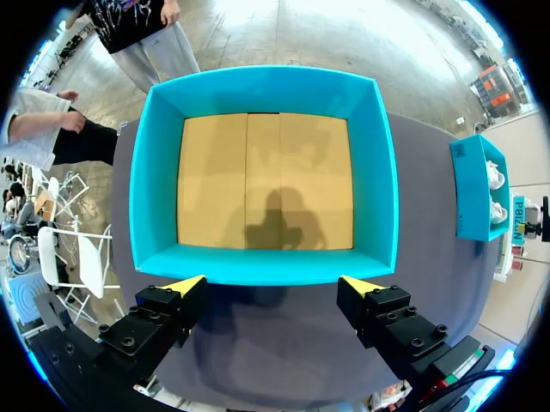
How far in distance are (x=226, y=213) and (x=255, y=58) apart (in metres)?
1.44

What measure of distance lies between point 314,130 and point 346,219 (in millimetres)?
188

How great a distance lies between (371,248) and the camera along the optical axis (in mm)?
264

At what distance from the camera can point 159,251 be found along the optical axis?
26.3 centimetres

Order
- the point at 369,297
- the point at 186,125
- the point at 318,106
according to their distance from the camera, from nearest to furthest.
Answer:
the point at 369,297 → the point at 318,106 → the point at 186,125

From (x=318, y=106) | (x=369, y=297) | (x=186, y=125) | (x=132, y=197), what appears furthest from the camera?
(x=186, y=125)

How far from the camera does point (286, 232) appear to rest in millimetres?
337

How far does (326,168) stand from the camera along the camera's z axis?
1.107 feet

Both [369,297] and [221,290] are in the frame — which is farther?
[221,290]

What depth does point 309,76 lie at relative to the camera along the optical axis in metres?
0.22

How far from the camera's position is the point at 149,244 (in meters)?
0.24

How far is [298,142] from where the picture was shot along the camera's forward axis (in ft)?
1.10

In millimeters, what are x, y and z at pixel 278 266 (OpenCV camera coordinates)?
(6, 79, 248)

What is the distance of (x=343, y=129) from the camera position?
1.106 feet

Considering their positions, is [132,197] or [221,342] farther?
[221,342]

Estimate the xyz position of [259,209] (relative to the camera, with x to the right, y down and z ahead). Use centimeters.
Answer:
(-2.7, -0.1, 33.7)

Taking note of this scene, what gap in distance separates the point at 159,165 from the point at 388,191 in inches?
14.43

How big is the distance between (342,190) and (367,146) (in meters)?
0.10

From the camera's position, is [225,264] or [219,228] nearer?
[225,264]

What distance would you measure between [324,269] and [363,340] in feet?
0.56

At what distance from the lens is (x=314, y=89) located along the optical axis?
25.2 cm

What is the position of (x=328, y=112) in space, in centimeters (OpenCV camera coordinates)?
(11.2, -20.0, 31.9)

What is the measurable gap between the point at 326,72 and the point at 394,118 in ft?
0.90
